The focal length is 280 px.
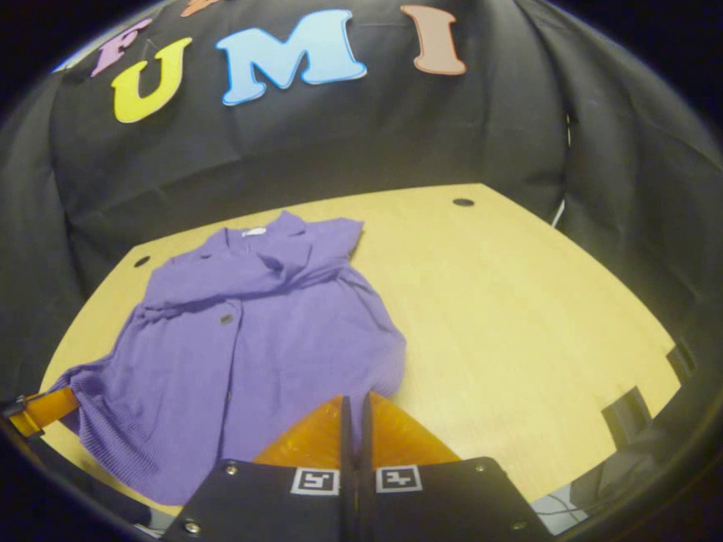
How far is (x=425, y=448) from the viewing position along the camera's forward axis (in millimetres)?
83

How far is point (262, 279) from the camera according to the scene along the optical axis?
13.90 inches

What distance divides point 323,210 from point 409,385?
498 mm

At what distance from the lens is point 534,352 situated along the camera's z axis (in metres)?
0.232

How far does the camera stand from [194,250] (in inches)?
19.04

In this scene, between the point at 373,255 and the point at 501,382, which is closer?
the point at 501,382

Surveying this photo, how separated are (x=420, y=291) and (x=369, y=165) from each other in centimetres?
45.0

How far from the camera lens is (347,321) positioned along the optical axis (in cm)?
30.0

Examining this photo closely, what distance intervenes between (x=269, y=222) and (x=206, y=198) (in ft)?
0.774

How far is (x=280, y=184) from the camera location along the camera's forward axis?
642 millimetres

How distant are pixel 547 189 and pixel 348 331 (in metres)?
0.732

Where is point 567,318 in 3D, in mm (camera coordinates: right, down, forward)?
(259, 63, 259)

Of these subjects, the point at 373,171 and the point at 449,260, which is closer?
the point at 449,260

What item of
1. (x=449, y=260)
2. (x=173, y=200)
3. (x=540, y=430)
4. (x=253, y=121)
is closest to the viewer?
(x=540, y=430)

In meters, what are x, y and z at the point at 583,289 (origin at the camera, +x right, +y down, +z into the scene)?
(0.327, 0.025, 0.293)

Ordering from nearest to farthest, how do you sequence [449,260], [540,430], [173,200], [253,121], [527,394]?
[540,430], [527,394], [449,260], [253,121], [173,200]

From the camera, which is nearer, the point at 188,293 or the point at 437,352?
the point at 437,352

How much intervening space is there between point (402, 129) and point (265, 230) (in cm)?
43.5

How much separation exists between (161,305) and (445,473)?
419 mm

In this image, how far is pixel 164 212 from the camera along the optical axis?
2.083 ft

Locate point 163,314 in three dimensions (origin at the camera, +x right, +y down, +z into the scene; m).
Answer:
(-0.296, 0.070, 0.316)

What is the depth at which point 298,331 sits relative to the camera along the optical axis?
0.961ft

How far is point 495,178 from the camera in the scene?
658mm
